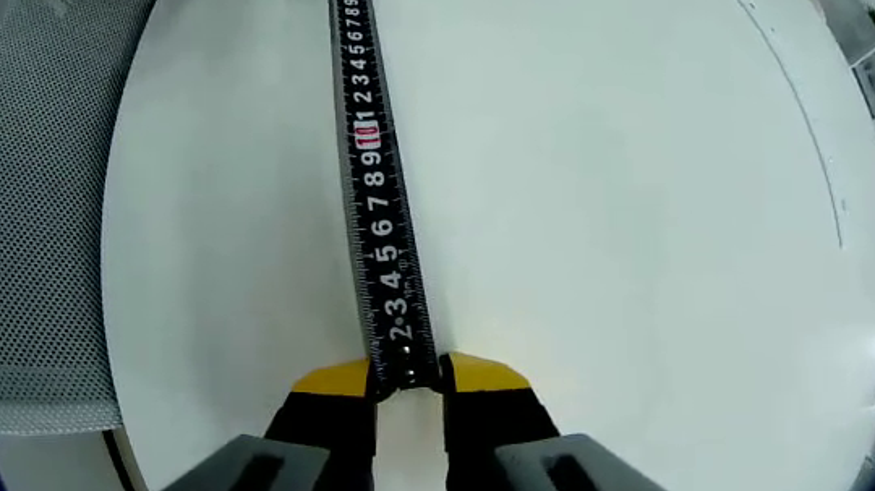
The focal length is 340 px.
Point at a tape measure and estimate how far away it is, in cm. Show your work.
Pixel: (384, 258)
Edges: (344, 183), (403, 172)
Apparent span = √((403 − 344)² + (183 − 172)²) = 60 px
Real span ≈ 2.3 cm
Depth = focal length × real span ÷ apparent span = 340 × 2.3 ÷ 60 = 13.0 cm
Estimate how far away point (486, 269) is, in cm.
13.5
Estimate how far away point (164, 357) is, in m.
0.13
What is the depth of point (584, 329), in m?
0.13
